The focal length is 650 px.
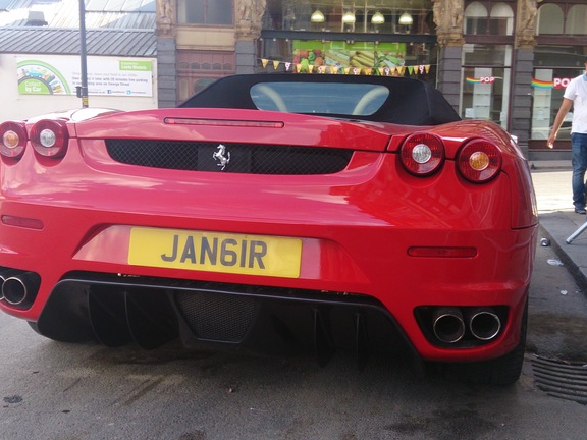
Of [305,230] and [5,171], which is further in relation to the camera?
[5,171]

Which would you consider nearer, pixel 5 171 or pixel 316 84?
pixel 5 171

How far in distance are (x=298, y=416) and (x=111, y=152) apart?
1218 millimetres

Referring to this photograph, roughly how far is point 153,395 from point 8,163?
108 cm

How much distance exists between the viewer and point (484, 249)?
214cm

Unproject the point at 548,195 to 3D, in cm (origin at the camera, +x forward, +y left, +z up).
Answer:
(1057, -419, 41)

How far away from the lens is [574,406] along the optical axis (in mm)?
2616

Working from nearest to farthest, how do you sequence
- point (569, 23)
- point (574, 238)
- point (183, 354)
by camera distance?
point (183, 354) → point (574, 238) → point (569, 23)

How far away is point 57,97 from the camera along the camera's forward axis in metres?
24.3

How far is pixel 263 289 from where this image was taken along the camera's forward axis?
7.29 feet

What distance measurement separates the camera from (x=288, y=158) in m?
2.29

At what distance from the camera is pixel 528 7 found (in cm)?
2135

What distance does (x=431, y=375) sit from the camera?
9.18 feet

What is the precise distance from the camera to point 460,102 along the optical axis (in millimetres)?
21767

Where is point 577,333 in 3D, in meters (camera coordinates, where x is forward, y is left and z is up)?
(3.52, -1.56, -0.62)

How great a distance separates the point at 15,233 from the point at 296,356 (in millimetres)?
1156

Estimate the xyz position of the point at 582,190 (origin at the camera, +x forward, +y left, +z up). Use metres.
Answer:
(7.18, -3.23, 0.32)

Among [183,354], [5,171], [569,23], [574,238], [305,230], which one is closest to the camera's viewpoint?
[305,230]

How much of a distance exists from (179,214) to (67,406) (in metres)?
0.92

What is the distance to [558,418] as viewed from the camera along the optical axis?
2491mm

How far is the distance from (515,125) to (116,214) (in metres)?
21.3

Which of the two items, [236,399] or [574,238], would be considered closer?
[236,399]

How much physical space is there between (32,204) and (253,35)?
2076 centimetres
